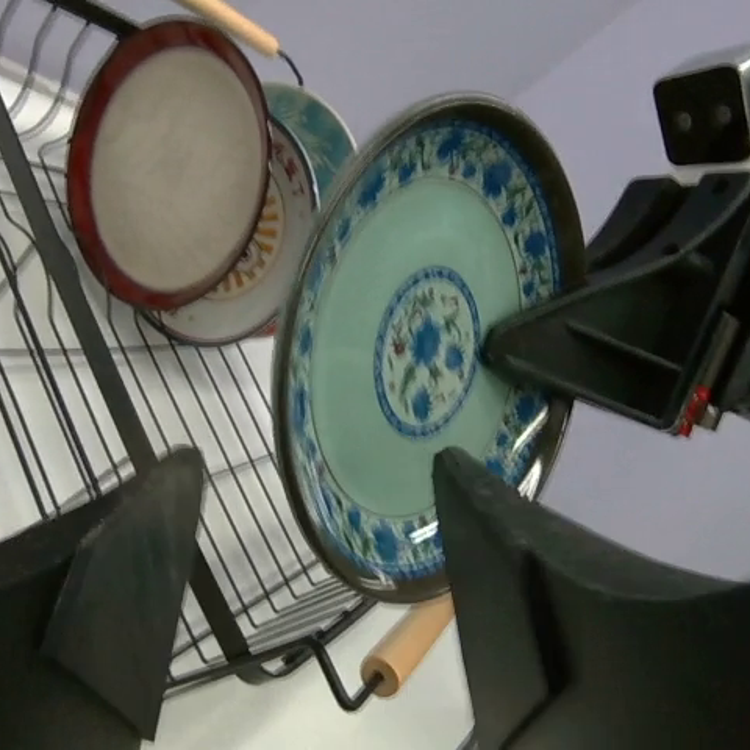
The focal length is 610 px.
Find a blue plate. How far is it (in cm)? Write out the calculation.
Pixel: (449, 230)
Edge pixels: (402, 602), (448, 97)
Apparent size = sqrt((448 - 402)**2 + (602 - 97)**2) = 507 px
Actual size ~ 14.2 cm
Distance = focal length * actual size / apparent size = 610 * 14.2 / 507 = 17.1 cm
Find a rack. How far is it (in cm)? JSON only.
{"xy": [0, 149], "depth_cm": 29.0}
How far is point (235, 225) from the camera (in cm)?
41.6
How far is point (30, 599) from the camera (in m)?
0.065
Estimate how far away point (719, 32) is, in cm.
78.2
